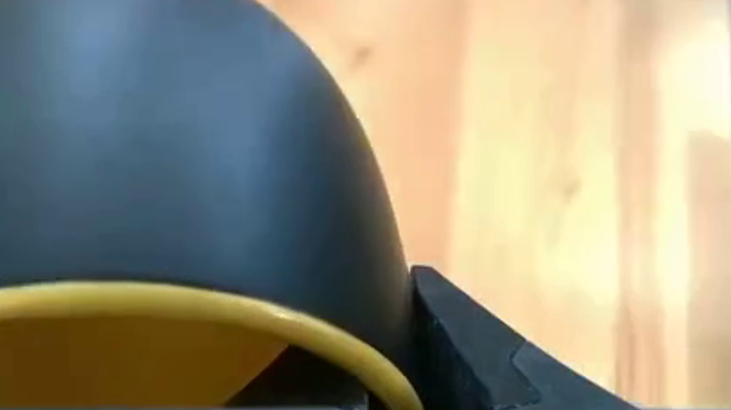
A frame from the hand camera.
the mug @ (95, 129) range from camera ... 3 in
the spot at (45, 185)–the spot at (38, 38) distance ... 1 in
depth of the spot at (201, 54) ... 3 in
sensor-to-spot at (38, 38) distance ... 3 in
the spot at (595, 163) depth (from camera) ... 12 in
estimated depth of the spot at (267, 99) ... 3 in
camera-to-spot at (574, 54) distance ... 12 in
